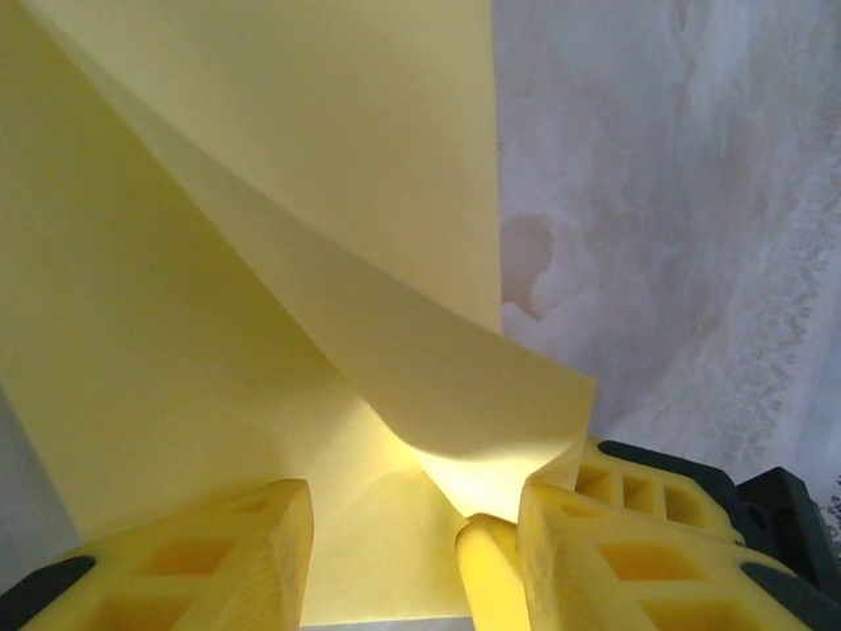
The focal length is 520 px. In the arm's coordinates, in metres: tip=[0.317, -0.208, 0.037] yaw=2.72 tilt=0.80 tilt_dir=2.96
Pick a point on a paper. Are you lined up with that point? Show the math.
Paper: at (322, 128)
Spot straight below the gripper: (359, 472)
Gap right in the picture ~ -0.003 m
Gap up in the picture ~ 0.066 m
Picture right, in the arm's axes = (cos(yaw), sin(yaw)) = (cos(2.72), sin(2.72)) = (-0.912, 0.409)
Picture up, in the arm's axes = (-sin(yaw), cos(yaw)) = (-0.409, -0.912)
Move = gap right * picture right + gap up * picture up = -0.003 * (-0.912, 0.409) + 0.066 * (-0.409, -0.912) = (-0.024, -0.061) m
Goal = tip + move = (0.317, -0.208) + (-0.024, -0.061) = (0.293, -0.269) m
Length of the move = sqrt((-0.024)**2 + (-0.061)**2) = 0.066 m
Lined up (within 0.02 m)? 0.066 >= 0.02, so no
